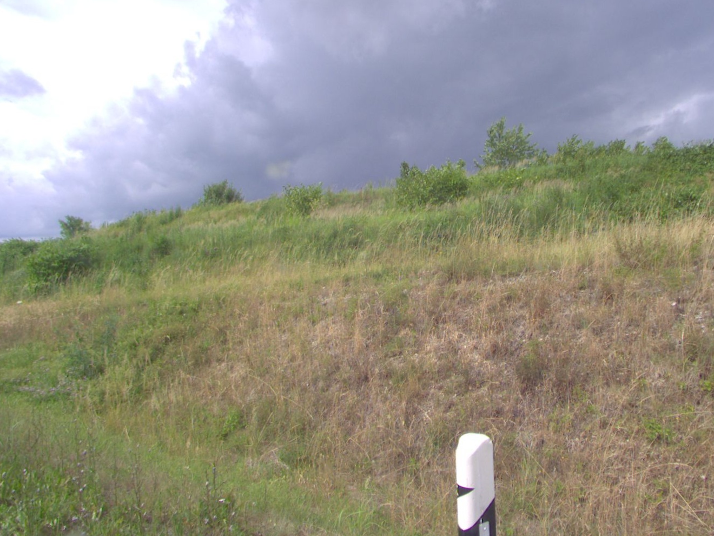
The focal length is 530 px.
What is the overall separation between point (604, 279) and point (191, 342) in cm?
664

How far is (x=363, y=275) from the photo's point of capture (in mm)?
9710

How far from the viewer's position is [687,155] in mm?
18828

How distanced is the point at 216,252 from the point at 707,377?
1802 centimetres

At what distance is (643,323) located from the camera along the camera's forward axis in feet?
17.9

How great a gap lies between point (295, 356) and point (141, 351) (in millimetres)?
3328

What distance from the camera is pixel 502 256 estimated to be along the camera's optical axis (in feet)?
27.1

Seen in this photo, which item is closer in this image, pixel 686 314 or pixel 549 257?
pixel 686 314

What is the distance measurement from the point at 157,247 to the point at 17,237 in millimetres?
44128

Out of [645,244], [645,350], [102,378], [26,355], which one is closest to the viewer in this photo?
[645,350]

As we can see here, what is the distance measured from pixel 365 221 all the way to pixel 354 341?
1230 cm

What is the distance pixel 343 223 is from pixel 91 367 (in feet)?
38.2

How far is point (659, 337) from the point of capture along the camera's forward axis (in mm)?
5238

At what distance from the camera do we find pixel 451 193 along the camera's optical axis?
69.3 feet

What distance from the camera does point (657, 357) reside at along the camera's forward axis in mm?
5014

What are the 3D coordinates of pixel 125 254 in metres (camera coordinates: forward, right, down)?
(24.09, -9.96, -0.55)

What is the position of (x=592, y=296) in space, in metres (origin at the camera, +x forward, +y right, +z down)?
(6.27, 2.89, 0.34)

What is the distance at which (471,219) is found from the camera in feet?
51.1

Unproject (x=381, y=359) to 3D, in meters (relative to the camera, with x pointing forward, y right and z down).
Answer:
(6.69, 0.32, 1.11)

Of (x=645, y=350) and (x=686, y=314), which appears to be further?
(x=686, y=314)

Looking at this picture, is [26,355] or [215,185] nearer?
[26,355]

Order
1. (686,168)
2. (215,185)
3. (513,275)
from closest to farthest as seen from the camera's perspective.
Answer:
(513,275) → (686,168) → (215,185)

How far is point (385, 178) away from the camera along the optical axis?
28154 millimetres
